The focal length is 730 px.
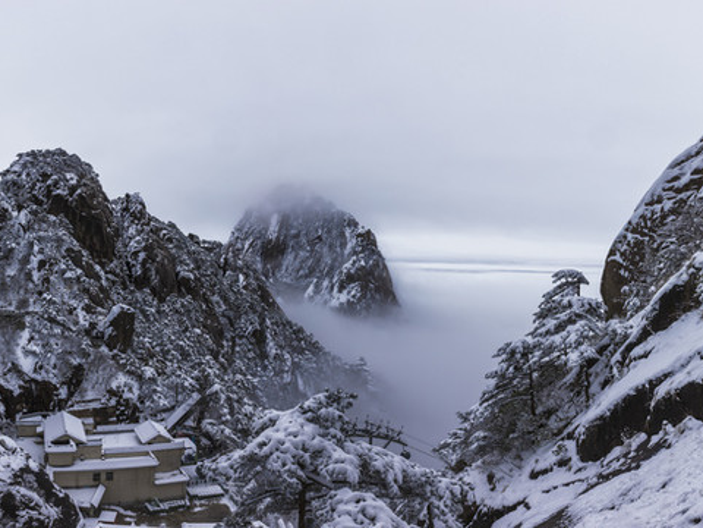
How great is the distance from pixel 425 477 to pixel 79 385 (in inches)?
2417

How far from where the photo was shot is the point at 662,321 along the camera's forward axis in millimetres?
23405

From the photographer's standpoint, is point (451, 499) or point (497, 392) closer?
point (451, 499)

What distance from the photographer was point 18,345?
209 ft

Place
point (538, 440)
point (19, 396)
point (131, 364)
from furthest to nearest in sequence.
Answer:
point (131, 364) > point (19, 396) > point (538, 440)

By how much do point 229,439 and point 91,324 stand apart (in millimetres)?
22770

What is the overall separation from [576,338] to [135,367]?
183 ft

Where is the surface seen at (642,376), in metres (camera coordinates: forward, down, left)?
(20.76, 2.94, -7.39)

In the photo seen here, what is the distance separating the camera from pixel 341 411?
1230 centimetres

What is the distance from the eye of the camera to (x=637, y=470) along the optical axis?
1634 centimetres

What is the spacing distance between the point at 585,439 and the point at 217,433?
4465 centimetres

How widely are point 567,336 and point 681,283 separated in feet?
13.1

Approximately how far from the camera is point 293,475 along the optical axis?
37.0 ft

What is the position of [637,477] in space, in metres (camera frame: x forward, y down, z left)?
(15.84, 4.28, -5.55)

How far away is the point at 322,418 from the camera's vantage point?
12.1 metres

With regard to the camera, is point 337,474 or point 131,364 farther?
point 131,364

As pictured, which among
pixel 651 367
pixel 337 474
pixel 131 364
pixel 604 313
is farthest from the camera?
pixel 131 364

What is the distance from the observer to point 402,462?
12.4 metres

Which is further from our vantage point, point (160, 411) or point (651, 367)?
point (160, 411)

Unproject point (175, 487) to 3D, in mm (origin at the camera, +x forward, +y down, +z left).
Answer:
(53618, 16896, 13533)

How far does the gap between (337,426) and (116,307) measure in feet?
221

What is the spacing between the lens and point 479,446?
25975 mm

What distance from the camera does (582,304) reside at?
91.1 ft
